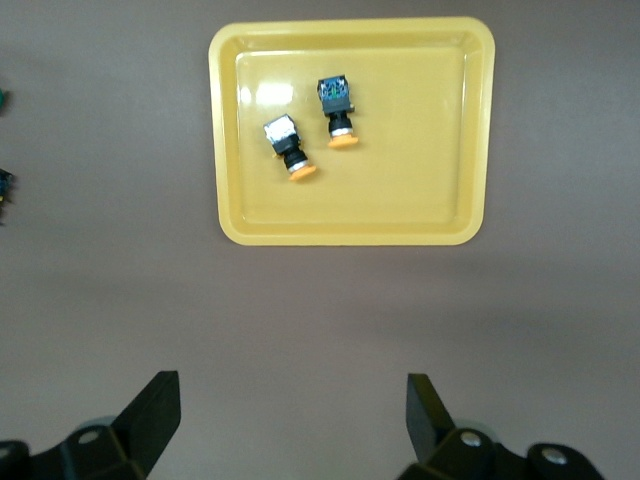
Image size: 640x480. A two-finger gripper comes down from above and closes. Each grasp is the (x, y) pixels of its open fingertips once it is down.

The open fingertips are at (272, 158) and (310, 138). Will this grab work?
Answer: Yes

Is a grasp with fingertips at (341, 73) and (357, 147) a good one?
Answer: Yes

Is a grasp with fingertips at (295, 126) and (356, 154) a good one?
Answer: No

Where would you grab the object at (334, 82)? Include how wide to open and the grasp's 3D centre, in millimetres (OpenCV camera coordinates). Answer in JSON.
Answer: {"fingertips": [[316, 118], [362, 107]], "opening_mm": 58, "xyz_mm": [21, -160, 480]}

